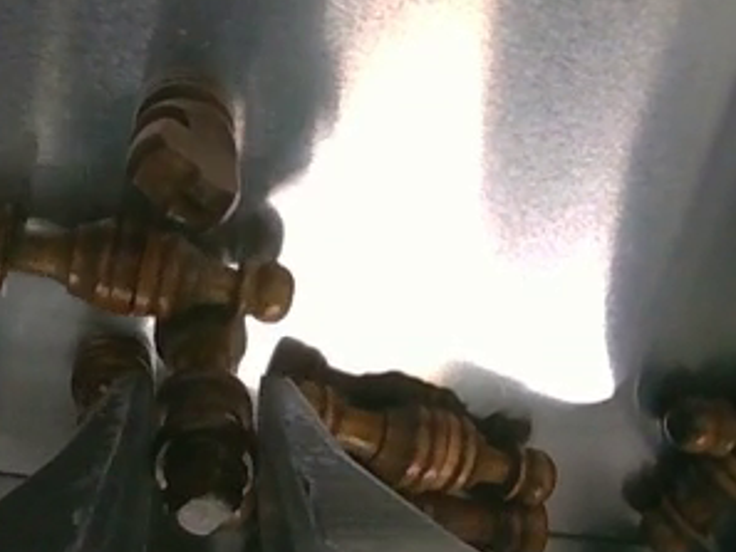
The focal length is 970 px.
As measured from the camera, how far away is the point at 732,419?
0.20 meters

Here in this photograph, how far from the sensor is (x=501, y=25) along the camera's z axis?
0.17 meters

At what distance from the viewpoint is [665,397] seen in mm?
210

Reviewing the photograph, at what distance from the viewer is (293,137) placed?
6.68 inches

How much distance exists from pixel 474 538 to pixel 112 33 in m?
0.12

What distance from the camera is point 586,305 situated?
19.7 centimetres

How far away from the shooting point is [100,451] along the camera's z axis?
0.11 meters

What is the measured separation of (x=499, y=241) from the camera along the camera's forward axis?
0.19m

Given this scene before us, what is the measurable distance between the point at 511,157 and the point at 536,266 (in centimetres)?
2.3

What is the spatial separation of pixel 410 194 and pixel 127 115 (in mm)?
53

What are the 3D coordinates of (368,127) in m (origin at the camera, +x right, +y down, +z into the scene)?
(0.000, -0.026, 0.172)

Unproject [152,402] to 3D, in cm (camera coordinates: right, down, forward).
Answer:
(-3.1, 1.8, 13.8)

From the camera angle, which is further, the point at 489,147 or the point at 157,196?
the point at 489,147

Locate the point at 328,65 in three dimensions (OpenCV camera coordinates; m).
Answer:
(-0.007, -0.036, 0.166)

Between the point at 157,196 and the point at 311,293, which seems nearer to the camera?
the point at 157,196

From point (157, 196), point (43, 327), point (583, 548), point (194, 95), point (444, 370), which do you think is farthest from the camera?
point (583, 548)

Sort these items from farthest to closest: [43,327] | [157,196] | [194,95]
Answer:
1. [43,327]
2. [194,95]
3. [157,196]

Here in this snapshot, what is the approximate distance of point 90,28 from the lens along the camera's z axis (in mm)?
154

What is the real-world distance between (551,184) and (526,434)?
53mm

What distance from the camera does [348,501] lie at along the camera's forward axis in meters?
0.10

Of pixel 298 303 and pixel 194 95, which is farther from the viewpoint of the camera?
pixel 298 303

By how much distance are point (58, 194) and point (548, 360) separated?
10.2 centimetres

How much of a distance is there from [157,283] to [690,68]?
10.1cm
